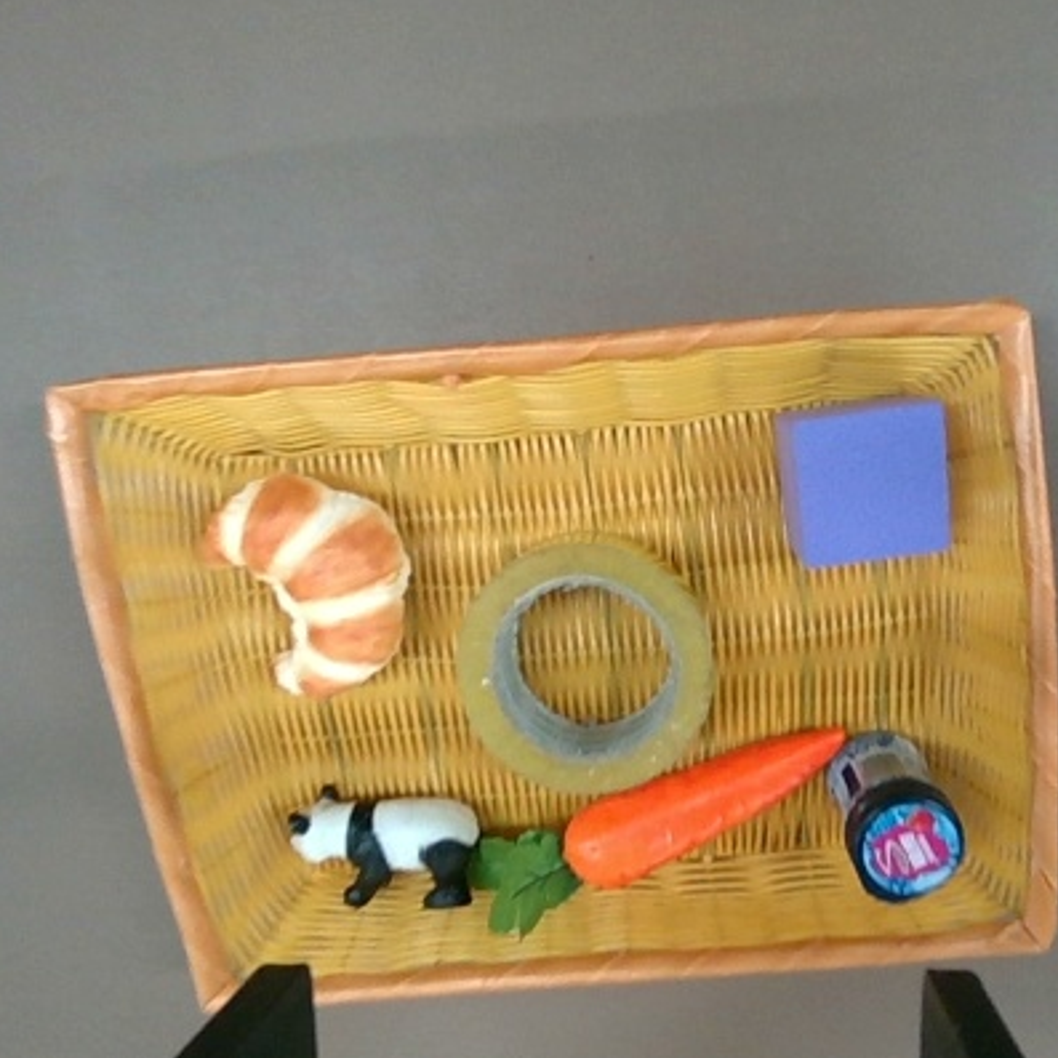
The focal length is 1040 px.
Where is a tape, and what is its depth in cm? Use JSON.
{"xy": [571, 755], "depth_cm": 45.9}
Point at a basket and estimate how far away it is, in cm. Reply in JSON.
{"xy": [635, 435], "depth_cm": 47.3}
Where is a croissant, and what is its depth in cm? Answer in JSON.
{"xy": [329, 550], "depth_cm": 43.5}
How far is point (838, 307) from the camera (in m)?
0.463
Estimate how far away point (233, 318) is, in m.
0.462
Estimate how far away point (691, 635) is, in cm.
44.6
